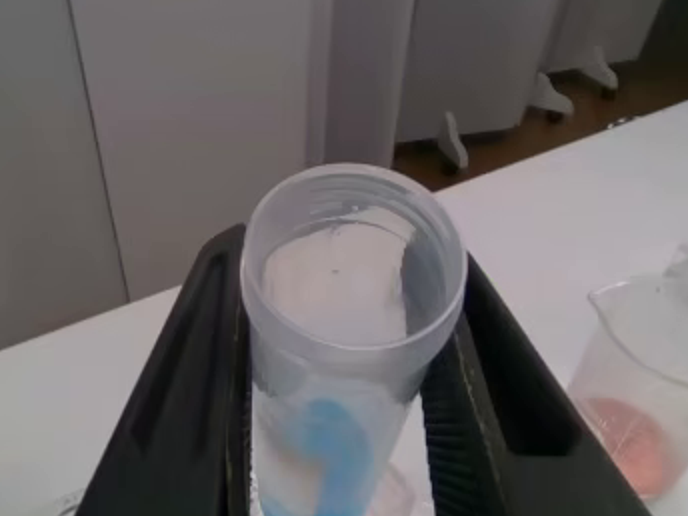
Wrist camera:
### Find a tube and give the pixel.
(343,399)

